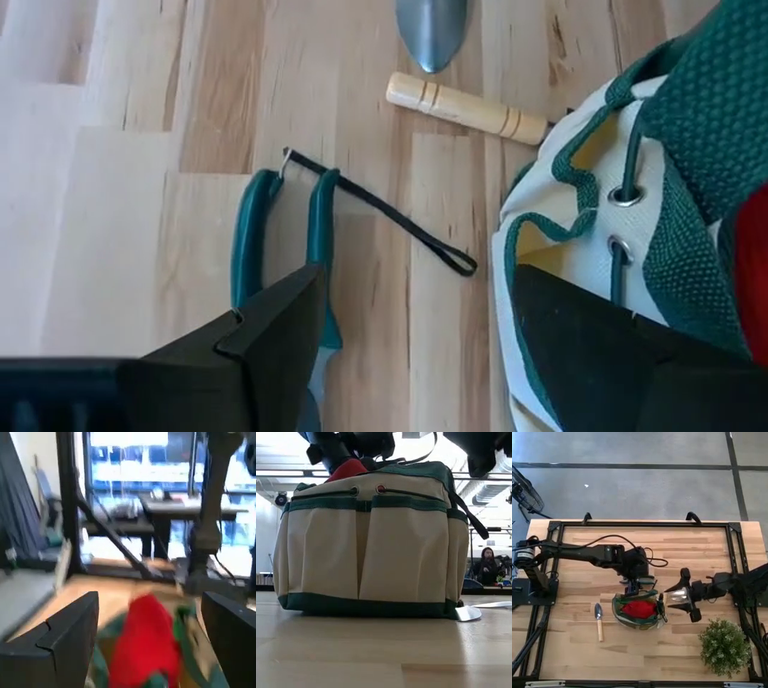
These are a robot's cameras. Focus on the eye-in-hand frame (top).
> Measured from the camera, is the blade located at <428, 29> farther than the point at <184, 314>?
yes
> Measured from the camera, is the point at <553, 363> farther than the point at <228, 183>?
no
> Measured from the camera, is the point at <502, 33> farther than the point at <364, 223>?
yes
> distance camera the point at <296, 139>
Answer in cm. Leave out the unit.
21.8
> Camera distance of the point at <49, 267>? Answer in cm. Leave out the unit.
19.1
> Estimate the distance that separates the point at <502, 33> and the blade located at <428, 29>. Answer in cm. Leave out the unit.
5.0
